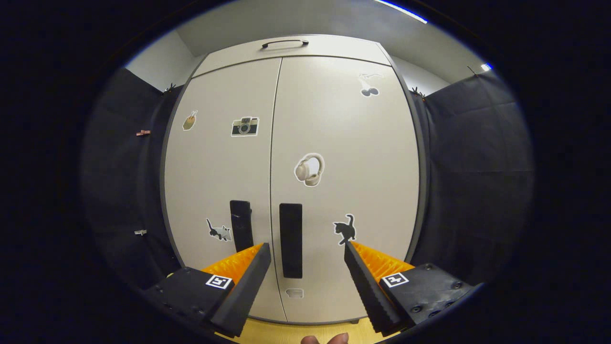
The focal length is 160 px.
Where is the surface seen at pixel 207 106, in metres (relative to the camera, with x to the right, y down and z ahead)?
(-0.198, -0.156, 0.229)

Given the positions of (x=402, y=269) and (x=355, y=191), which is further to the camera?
(x=355, y=191)

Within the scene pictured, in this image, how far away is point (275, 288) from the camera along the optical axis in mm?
218

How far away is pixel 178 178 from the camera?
8.82 inches

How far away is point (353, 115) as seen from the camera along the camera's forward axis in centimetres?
22.7

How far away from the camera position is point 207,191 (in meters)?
0.22

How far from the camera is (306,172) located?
0.22 metres

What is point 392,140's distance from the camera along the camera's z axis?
22.4 centimetres

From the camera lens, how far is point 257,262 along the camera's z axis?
0.11 meters

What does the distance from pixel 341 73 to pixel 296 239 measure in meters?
0.34

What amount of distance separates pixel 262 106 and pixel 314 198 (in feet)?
0.63

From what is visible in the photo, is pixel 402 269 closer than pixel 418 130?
Yes

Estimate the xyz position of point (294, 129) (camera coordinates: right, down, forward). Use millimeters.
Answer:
(-19, -81, 226)

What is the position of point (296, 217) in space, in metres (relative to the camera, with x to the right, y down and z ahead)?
(-0.014, 0.063, 0.198)

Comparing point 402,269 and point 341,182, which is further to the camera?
point 341,182

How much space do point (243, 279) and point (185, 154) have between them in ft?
0.90

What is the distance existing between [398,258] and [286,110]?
14.68 inches

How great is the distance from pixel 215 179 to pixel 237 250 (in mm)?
133

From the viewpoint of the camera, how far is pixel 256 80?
23.1 centimetres

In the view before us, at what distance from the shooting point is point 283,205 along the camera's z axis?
197mm

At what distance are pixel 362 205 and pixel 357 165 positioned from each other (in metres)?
0.07
